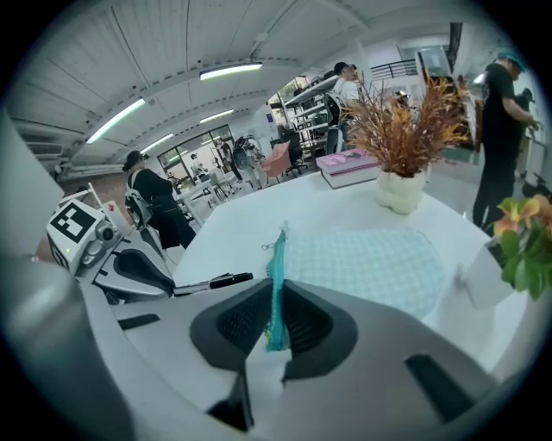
Input: Tell me how much more distant the point at 189,196 is than the point at 310,231. Answer in cm.
Output: 128.1
Input: Is the point at 363,278 further back in the scene than the point at 298,308?
Output: Yes.
Input: Say the depth of the point at 292,267. Answer in cm.
Output: 19.0
Input: Quick one: depth of the point at 331,195, in cm?
Output: 36.0
Input: From where this photo was taken, how far away is the point at 307,225, in cm?
Output: 29.2
